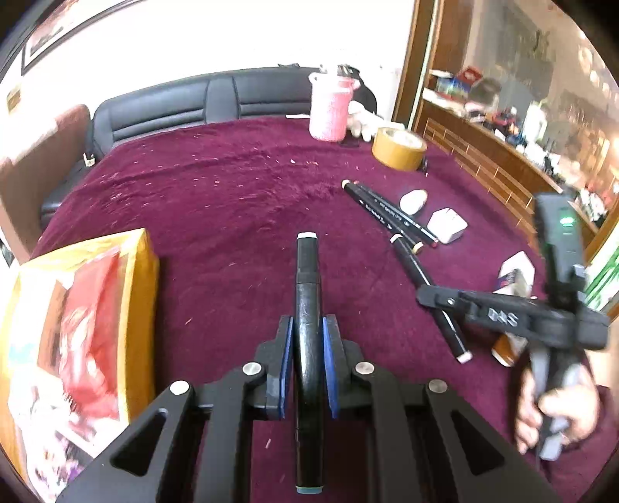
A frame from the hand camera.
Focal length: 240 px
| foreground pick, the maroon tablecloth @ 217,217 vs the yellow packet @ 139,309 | the yellow packet |
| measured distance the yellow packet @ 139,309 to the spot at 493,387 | 0.33m |
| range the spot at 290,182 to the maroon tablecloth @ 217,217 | 0.12m |
